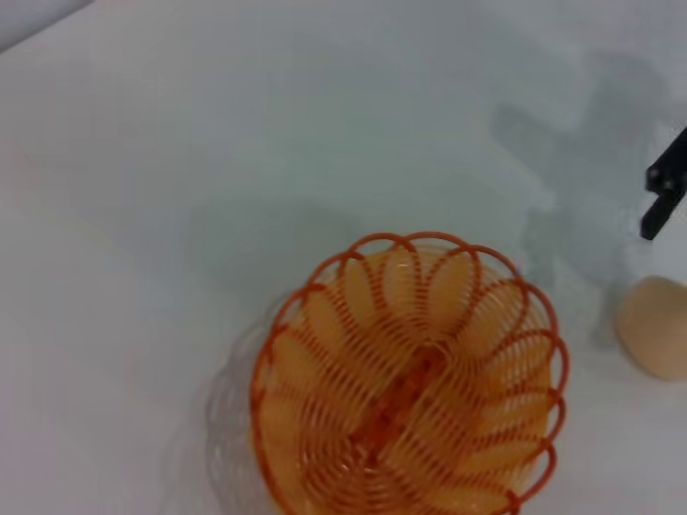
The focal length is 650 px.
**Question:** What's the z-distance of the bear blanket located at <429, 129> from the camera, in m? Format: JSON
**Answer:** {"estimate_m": null}

